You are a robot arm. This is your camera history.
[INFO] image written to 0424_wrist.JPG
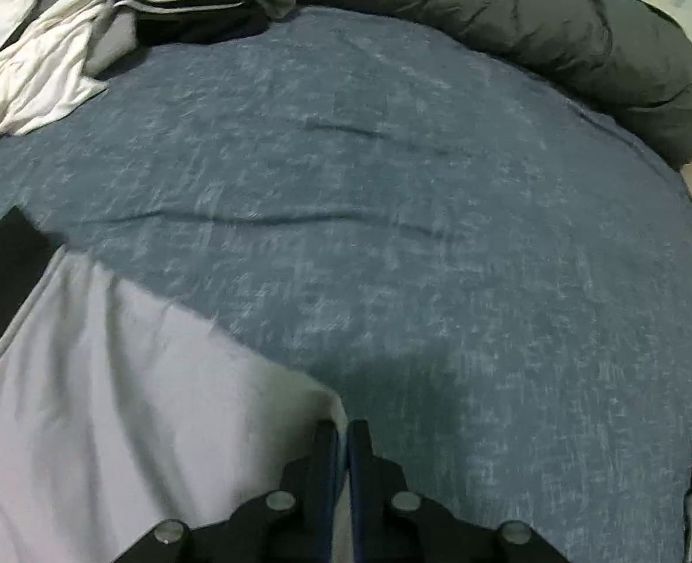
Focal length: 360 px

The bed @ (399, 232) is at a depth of 21.3cm.
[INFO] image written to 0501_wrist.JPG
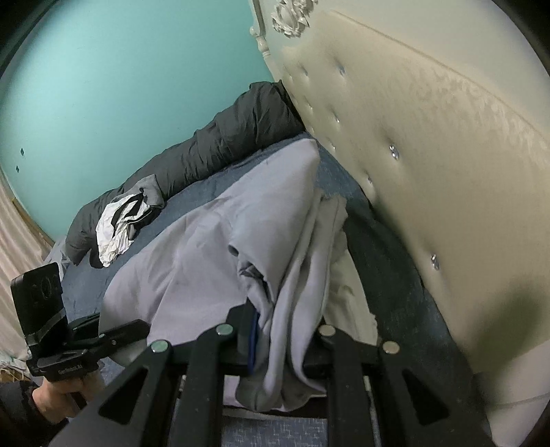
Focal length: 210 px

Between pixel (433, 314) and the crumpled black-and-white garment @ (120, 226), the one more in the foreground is pixel (433, 314).
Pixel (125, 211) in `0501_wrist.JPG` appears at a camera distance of 81.1cm.
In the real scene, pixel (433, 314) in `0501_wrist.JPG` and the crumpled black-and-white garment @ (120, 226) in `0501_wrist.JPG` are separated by 108.9cm, point to point.
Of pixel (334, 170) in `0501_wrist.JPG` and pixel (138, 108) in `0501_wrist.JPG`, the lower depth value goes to pixel (334, 170) in `0501_wrist.JPG`.
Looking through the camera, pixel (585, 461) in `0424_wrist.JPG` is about 16.9cm away.
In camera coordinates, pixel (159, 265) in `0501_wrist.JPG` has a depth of 17.7cm.
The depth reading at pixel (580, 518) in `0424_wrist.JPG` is 15.0cm.
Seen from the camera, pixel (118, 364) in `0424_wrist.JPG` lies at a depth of 12.0cm.
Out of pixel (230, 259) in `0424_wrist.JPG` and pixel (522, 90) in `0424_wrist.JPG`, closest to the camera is pixel (230, 259) in `0424_wrist.JPG`.
